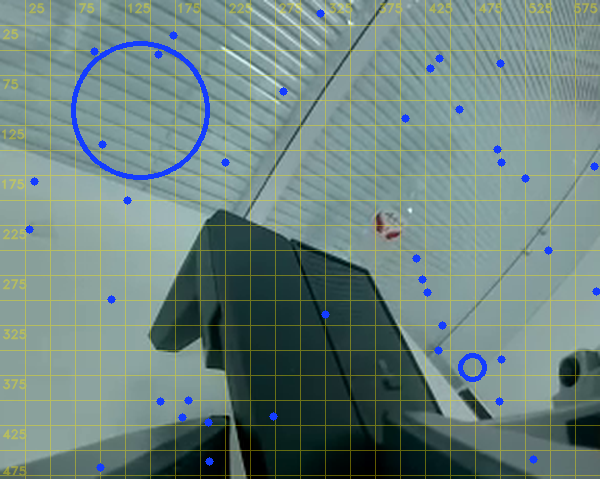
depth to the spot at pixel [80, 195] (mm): 311
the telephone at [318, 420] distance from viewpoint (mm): 87
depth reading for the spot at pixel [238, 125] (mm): 451
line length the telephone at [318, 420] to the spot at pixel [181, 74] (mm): 436
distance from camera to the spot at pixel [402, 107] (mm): 536
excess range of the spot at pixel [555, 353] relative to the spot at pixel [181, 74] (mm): 1144
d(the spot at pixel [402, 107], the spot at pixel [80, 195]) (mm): 526
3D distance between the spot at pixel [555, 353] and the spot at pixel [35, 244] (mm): 2349
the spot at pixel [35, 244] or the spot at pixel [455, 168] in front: spot at pixel [35, 244]
